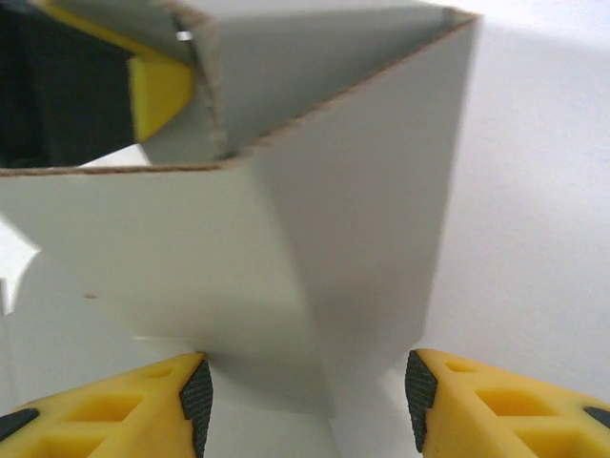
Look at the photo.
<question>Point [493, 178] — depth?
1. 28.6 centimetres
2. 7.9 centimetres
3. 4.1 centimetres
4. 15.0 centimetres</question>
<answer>4.</answer>
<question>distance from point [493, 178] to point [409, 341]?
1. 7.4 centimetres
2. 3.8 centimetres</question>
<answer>1.</answer>
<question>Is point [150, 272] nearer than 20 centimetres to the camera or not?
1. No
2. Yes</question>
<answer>2.</answer>
